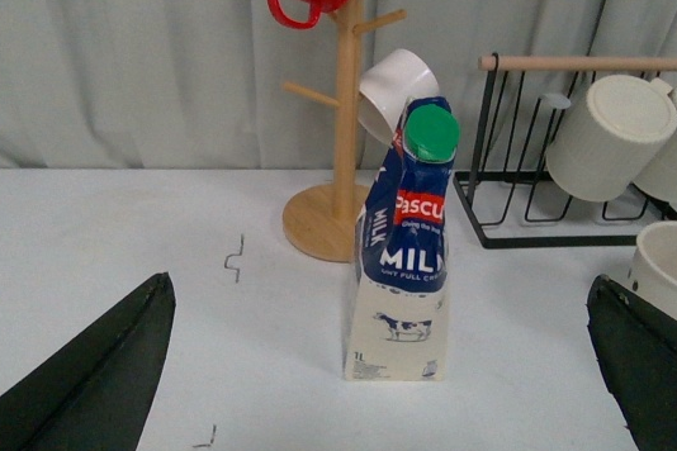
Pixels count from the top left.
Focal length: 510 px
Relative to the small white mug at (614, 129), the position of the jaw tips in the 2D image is lower.
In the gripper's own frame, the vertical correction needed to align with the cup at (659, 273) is 17.1 cm down.
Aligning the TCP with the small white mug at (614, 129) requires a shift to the right.
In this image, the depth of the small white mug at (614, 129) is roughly 41.6 cm.
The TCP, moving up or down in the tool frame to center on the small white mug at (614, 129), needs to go 10.8 cm down.
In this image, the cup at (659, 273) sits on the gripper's right.
